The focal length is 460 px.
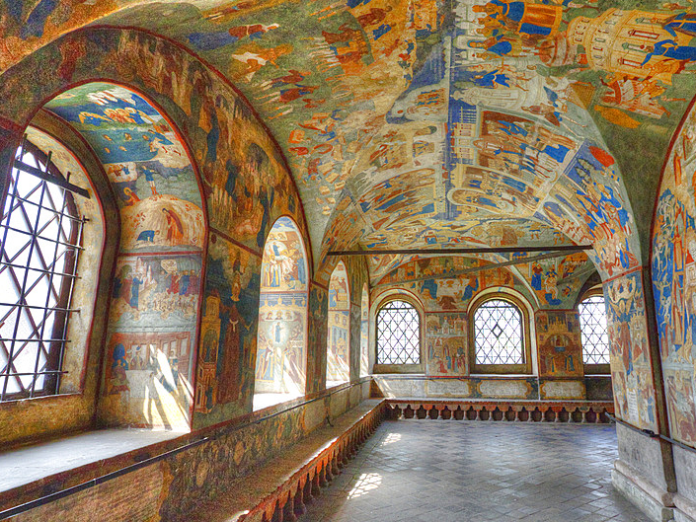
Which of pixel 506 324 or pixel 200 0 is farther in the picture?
pixel 506 324

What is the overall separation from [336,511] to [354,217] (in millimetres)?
6414

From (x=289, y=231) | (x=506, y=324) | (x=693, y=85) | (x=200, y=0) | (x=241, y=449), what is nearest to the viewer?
(x=200, y=0)

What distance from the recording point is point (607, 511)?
21.8 feet

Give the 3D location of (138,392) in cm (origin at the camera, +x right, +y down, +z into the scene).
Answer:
(-232, 146, 545)

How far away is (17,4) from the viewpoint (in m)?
2.75

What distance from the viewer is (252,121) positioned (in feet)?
22.9

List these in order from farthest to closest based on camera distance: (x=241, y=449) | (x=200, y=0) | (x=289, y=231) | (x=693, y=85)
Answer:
1. (x=289, y=231)
2. (x=241, y=449)
3. (x=693, y=85)
4. (x=200, y=0)

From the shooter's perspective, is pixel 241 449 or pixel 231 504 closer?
pixel 231 504

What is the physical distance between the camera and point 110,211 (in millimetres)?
5683

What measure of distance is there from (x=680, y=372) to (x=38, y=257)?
7899mm

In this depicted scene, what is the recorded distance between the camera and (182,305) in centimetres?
555

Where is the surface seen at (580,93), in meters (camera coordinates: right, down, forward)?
(3.27, -2.35, 6.07)

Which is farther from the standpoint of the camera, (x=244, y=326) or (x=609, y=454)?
(x=609, y=454)

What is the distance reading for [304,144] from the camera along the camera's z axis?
7.98 meters

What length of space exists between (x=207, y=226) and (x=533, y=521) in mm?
5885

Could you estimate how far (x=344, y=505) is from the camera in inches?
280

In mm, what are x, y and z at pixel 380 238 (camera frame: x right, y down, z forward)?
(1049, -723, 14149)

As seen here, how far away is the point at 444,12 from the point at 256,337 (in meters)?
5.13

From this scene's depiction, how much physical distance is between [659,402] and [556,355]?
10116 mm

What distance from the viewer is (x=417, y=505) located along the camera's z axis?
7010mm

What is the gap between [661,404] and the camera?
655 centimetres

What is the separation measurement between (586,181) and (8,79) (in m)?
7.88
